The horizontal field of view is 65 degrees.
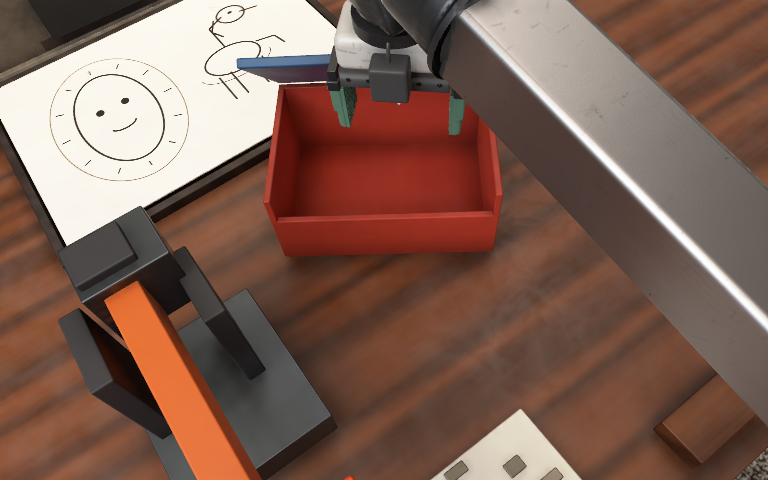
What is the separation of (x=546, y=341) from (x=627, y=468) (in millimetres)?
150

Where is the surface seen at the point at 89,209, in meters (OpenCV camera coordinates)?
(-0.386, -0.040, 0.791)

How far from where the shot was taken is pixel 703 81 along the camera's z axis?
869 millimetres

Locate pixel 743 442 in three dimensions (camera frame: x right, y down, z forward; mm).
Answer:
(364, 205, 610)

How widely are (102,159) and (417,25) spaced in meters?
0.61

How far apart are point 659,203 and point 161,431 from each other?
19.37 inches

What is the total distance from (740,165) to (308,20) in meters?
0.77

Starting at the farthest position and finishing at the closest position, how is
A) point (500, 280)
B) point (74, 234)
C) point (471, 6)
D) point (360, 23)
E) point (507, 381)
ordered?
1. point (74, 234)
2. point (500, 280)
3. point (507, 381)
4. point (360, 23)
5. point (471, 6)

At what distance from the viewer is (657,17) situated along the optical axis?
94.5 cm

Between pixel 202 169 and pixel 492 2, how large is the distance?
554mm

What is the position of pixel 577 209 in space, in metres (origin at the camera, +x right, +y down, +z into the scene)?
(0.119, -0.019, 0.370)

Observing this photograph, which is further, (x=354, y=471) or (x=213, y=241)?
(x=213, y=241)

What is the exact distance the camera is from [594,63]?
13.66 inches

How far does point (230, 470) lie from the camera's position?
408mm

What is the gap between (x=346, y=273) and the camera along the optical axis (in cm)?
74.1

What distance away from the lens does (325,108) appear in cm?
77.6

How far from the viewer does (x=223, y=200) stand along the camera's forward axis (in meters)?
0.81

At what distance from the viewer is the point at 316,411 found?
0.60m

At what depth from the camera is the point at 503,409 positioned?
0.64 meters

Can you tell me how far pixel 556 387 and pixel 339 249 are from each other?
297mm

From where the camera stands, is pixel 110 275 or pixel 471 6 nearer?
pixel 471 6

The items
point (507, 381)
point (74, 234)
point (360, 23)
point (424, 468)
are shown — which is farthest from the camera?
point (74, 234)
